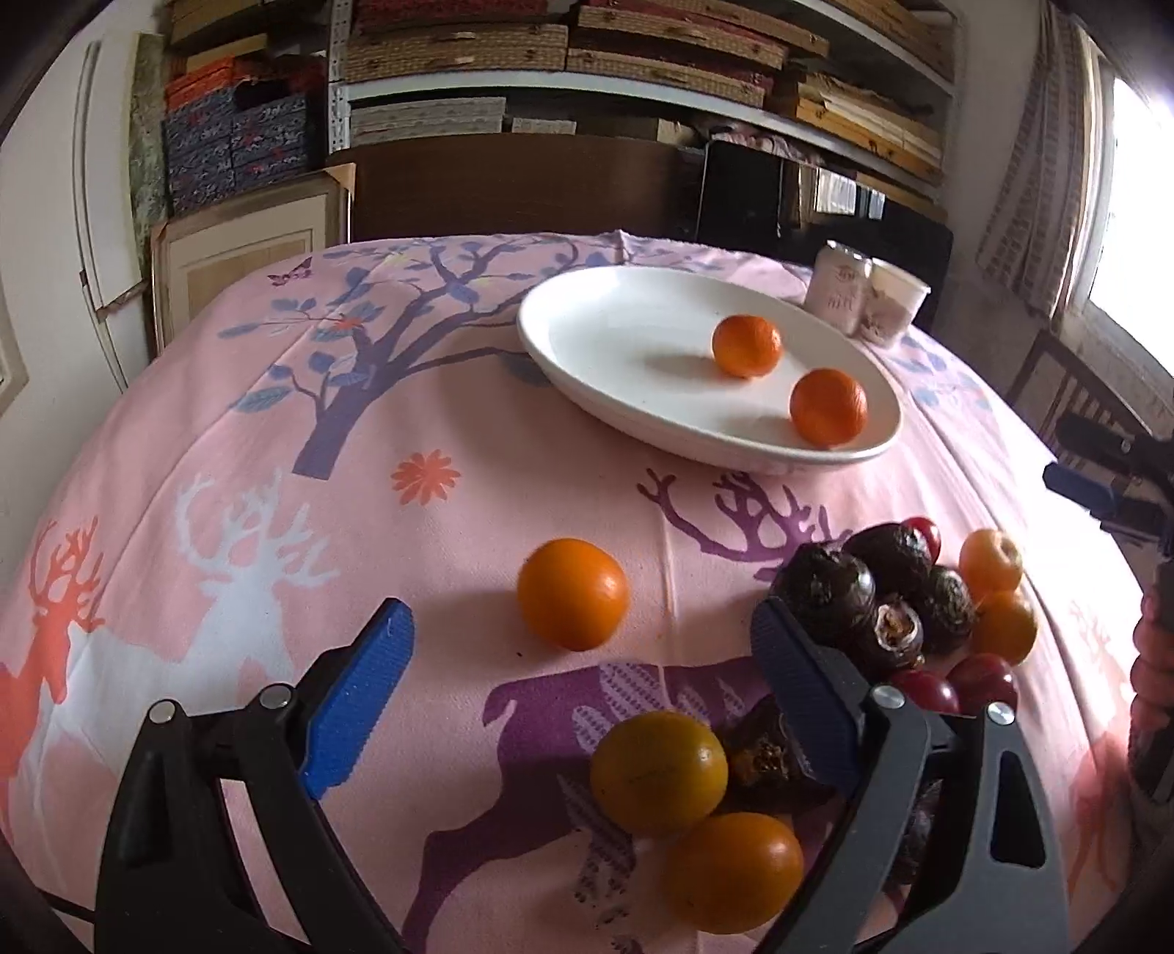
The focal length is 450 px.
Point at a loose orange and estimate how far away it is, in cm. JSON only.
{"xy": [572, 593], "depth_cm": 13.1}
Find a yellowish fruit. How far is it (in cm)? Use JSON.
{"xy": [658, 770], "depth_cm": 9.2}
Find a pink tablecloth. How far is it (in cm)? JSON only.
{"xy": [220, 455], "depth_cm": 18.9}
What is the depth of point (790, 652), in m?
0.087
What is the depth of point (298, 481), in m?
0.187
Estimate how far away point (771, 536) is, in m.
0.193
